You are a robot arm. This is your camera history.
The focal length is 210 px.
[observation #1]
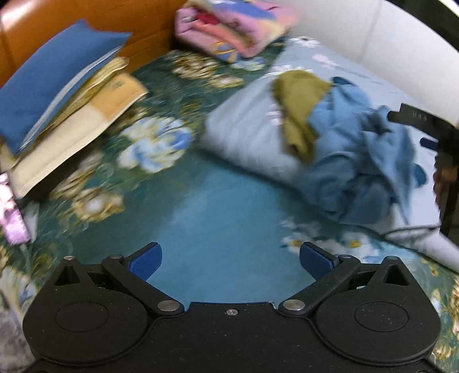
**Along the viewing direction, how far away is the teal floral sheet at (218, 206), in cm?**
about 43.1 cm

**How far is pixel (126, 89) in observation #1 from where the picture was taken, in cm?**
about 46.5 cm

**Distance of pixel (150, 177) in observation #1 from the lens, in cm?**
about 45.4 cm

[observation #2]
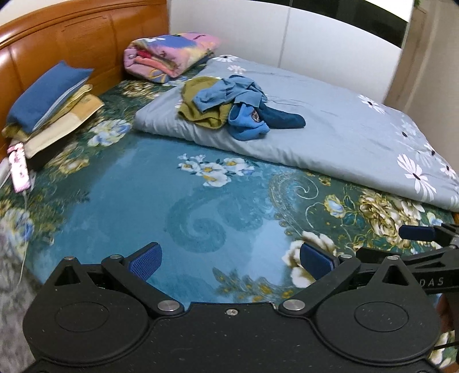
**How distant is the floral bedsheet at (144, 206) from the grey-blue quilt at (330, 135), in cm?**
about 70.5 cm

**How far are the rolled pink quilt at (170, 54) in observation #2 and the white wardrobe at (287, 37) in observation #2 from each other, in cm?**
about 106.9 cm

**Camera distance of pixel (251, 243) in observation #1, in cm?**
about 39.4 cm

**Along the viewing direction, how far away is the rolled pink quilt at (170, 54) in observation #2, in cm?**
about 102.3 cm

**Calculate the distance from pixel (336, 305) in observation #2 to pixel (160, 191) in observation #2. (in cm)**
about 56.5 cm

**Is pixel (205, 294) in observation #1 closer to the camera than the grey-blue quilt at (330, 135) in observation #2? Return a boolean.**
true

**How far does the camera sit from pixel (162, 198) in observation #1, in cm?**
about 42.8 cm

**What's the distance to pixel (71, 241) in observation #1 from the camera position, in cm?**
about 34.6 cm

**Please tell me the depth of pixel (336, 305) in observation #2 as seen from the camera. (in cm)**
about 5.7 cm

